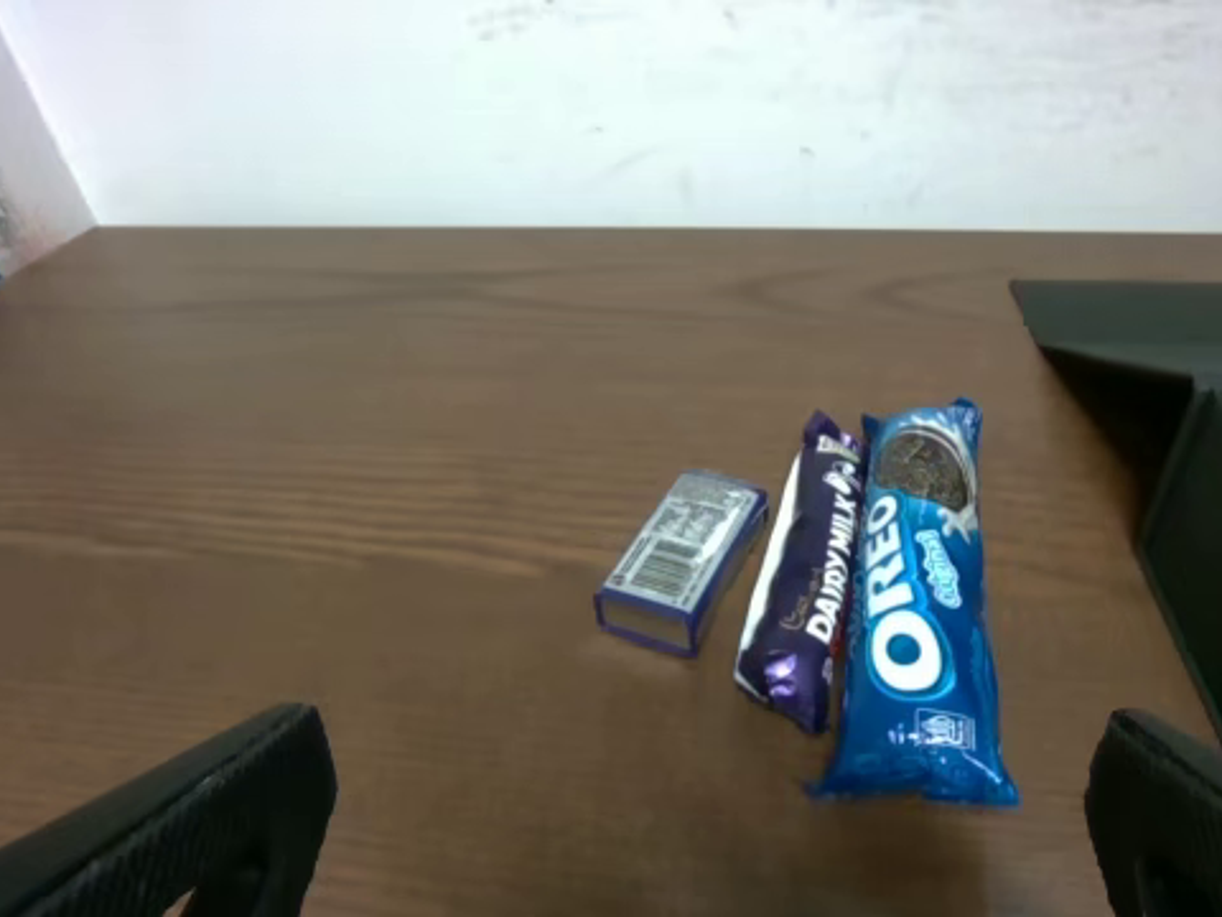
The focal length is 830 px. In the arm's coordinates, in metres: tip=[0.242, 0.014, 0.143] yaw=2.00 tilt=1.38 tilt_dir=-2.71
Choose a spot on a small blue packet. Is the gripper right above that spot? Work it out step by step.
Small blue packet: at (920, 747)
Where the gripper would land: below the image
Offset right in the image: about 0.059 m
Offset up in the image: about 0.080 m
Image right, in the arm's axes = (cos(yaw), sin(yaw)) = (cos(2.00), sin(2.00)) = (-0.416, 0.909)
Image up, in the arm's axes = (-sin(yaw), cos(yaw)) = (-0.909, -0.416)
Move = offset right * image right + offset up * image up = 0.059 * (-0.416, 0.909) + 0.080 * (-0.909, -0.416) = (-0.097, 0.020) m
Target = tip + move = (0.242, 0.014) + (-0.097, 0.020) = (0.145, 0.034) m
Distance to move = sqrt((-0.097)^2 + 0.020^2) = 0.099 m
Lined up (within 0.02 m)? 0.099 >= 0.02, so no
